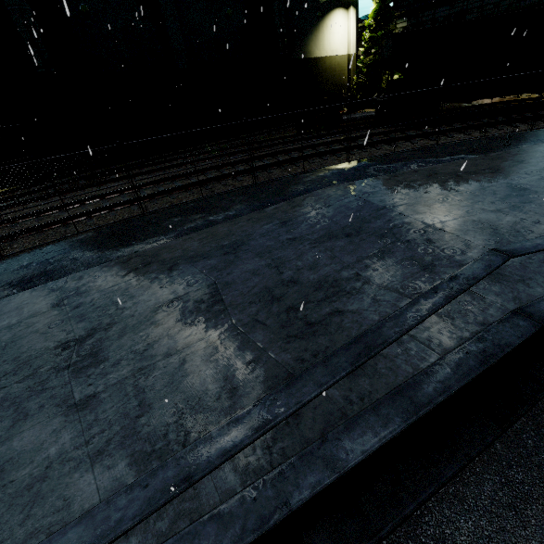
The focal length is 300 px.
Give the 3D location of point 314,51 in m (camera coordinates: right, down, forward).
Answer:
(4.09, -21.11, 28.11)

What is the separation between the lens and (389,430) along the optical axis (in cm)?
259

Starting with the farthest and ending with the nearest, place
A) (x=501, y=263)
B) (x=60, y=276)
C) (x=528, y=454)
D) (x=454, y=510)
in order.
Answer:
(x=60, y=276) → (x=501, y=263) → (x=528, y=454) → (x=454, y=510)

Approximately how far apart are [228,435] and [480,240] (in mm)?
5033

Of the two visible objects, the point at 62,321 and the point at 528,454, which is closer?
the point at 528,454

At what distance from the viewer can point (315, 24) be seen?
89.3 ft

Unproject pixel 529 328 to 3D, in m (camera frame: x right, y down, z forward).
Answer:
(2.89, 0.63, 3.31)

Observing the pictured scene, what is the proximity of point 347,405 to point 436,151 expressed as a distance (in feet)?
38.7

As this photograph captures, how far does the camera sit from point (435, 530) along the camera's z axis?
2207 mm

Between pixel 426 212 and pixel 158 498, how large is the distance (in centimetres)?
653

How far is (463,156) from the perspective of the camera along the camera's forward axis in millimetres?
10461

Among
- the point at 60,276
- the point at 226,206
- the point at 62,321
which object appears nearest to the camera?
the point at 62,321

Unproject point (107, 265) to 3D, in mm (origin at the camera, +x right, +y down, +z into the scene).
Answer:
(-3458, -139, 6286)

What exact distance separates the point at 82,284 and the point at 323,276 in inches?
180

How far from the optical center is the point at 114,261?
6397 millimetres

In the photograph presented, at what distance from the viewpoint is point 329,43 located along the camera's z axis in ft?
94.9

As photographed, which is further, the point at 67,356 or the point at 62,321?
the point at 62,321

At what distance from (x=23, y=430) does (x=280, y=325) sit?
9.76 ft

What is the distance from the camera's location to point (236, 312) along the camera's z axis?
14.1 ft

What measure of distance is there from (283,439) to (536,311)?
130 inches

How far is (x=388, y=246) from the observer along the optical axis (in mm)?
5329

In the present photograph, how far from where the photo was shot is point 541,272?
4.13 m

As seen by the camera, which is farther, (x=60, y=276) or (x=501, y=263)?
(x=60, y=276)
